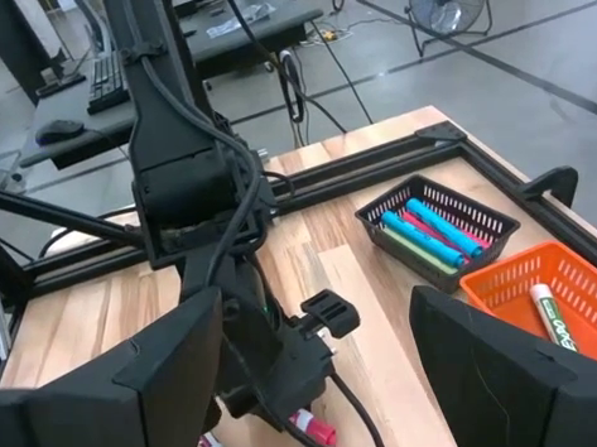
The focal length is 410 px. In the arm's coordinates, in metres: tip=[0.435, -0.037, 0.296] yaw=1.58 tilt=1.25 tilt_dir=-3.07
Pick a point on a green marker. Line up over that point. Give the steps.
Green marker: pixel (554, 322)
Going straight down, the gripper lands: below the image
Gap right in the image ≈ 0.204 m
Gap up in the image ≈ 0.173 m
Image right, in the arm's axes = (cos(yaw), sin(yaw)) = (cos(1.58), sin(1.58)) = (-0.009, 1.000)
Image up, in the arm's axes = (-sin(yaw), cos(yaw)) = (-1.000, -0.009)
Move = gap right × image right + gap up × image up = 0.204 × (-0.009, 1.000) + 0.173 × (-1.000, -0.009) = (-0.175, 0.202) m
New position = tip + move = (0.435, -0.037) + (-0.175, 0.202) = (0.260, 0.165) m
Length of the move = √((-0.175)² + 0.202²) = 0.267 m
Lined up to begin with (within 0.02 m)? 0.267 ≥ 0.02, so no
